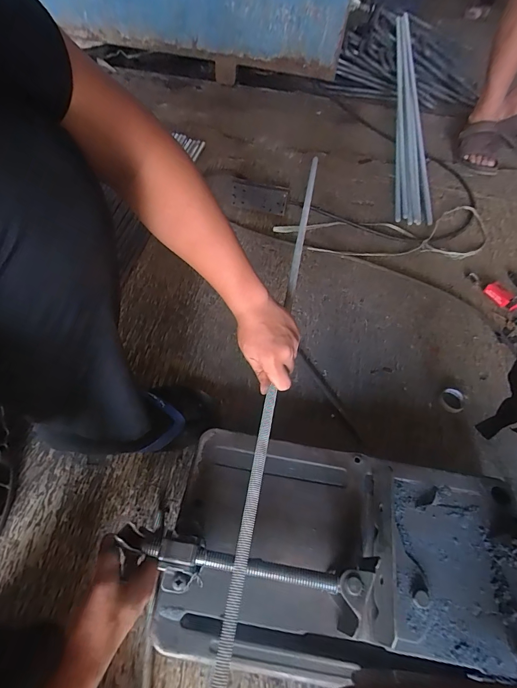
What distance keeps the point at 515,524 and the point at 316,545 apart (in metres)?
0.264

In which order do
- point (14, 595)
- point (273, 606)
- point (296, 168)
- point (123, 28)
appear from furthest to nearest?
1. point (123, 28)
2. point (296, 168)
3. point (14, 595)
4. point (273, 606)

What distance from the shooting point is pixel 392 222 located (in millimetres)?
851

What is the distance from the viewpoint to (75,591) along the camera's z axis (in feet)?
1.480

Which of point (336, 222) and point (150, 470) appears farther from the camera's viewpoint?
point (336, 222)

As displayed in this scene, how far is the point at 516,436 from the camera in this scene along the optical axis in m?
0.595

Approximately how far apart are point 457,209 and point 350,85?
2.071 feet

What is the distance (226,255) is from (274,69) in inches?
43.95

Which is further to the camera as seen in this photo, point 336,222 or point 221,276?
point 336,222

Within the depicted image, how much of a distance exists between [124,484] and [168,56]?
4.544 feet

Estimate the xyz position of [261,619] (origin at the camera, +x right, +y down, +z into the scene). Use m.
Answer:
(0.003, 0.306, 0.394)

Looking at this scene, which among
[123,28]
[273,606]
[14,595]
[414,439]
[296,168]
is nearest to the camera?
[273,606]

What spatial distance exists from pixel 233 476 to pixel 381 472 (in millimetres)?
202

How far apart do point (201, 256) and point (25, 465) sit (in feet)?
1.403

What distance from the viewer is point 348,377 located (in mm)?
638

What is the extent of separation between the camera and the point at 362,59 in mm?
1110

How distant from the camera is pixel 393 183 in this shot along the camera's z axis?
3.029 ft

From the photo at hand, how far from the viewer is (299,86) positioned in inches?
46.25

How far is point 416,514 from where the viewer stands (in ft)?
1.503

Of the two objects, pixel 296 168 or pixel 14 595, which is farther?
pixel 296 168

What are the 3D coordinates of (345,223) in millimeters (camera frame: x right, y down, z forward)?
(206, -286, 843)

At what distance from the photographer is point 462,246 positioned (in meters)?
0.816

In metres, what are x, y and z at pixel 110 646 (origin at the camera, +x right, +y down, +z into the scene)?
(-0.132, 0.271, 0.318)
